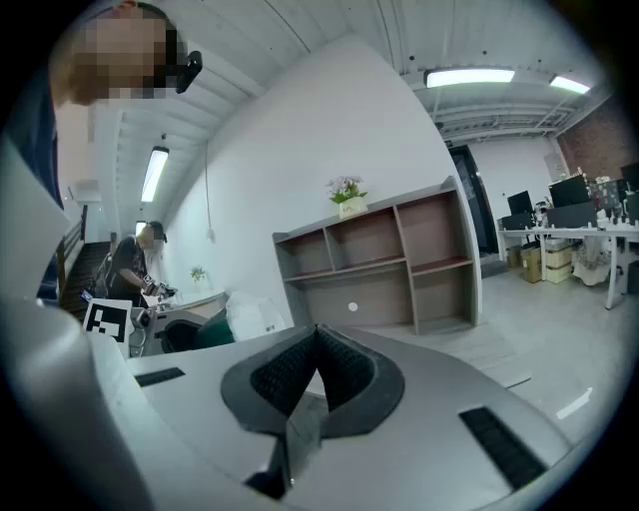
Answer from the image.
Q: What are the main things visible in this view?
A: Shelf unit, potted flowers, desks, monitors, boxes, people, ceiling lights
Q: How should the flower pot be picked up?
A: Grip the pot gently around its sides and keep it upright, without squeezing the flowers.
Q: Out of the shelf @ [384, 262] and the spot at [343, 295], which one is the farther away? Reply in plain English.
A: It would be the spot at [343, 295].
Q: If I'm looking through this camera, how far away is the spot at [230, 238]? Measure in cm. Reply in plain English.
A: 121.4 cm from the camera.
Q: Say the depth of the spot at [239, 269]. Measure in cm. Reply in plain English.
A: Approximately 119.0 cm.
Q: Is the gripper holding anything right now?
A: No, there is nothing visible between the gripper's jaws.
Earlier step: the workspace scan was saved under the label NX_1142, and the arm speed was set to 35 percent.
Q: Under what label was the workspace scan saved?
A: NX_1142
